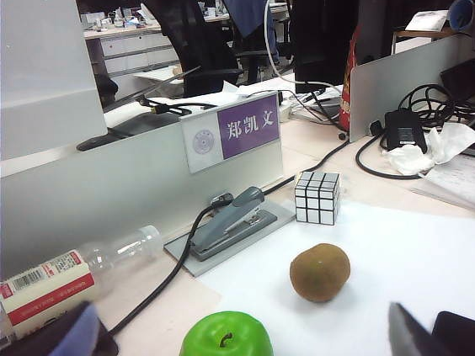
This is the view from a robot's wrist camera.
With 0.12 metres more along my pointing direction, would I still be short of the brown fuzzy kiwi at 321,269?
Yes
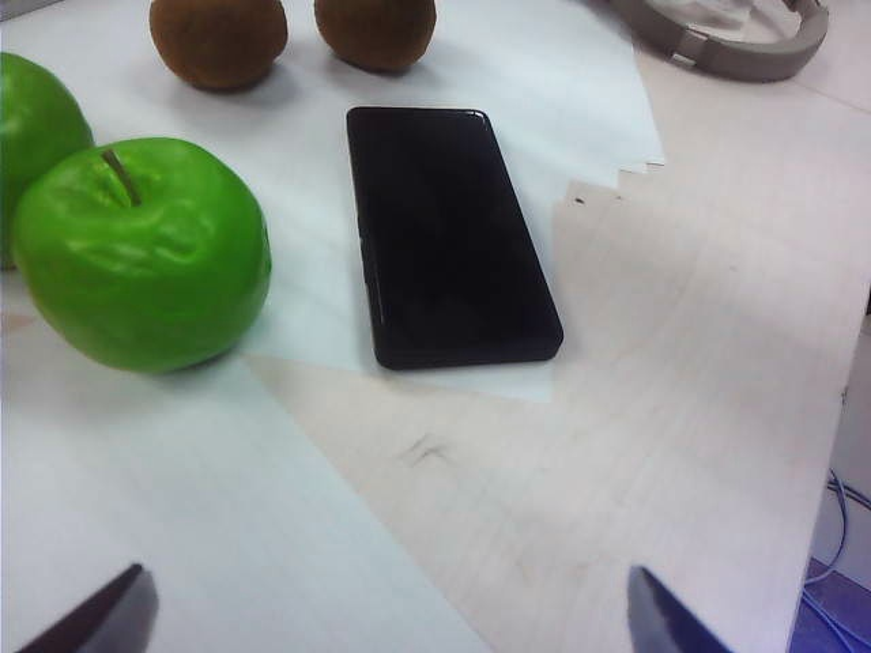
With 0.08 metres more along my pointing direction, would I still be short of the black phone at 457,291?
Yes
